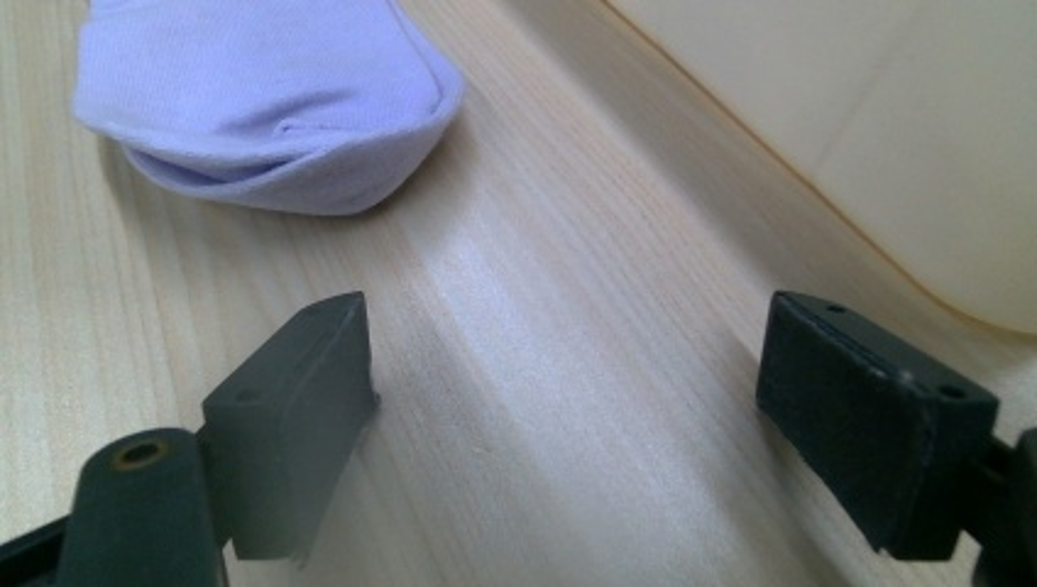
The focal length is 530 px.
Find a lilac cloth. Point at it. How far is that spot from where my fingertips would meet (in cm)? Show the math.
Where the fingertips would meet: pixel (559, 334), depth ≈ 11.2 cm
Lilac cloth: pixel (275, 103), depth ≈ 13.1 cm
Forward = object depth - fingertip depth = 13.1 - 11.2 = 1.9 cm
Right of the fingertips ≈ -6.9 cm
Down from the fingertips ≈ -5.6 cm
Total distance = √(forward² + right² + down²) = √(1.9² + (-6.9)² + (-5.6)²) = 9.1 cm
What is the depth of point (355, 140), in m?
0.106
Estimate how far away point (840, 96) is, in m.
0.105
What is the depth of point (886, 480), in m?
0.065
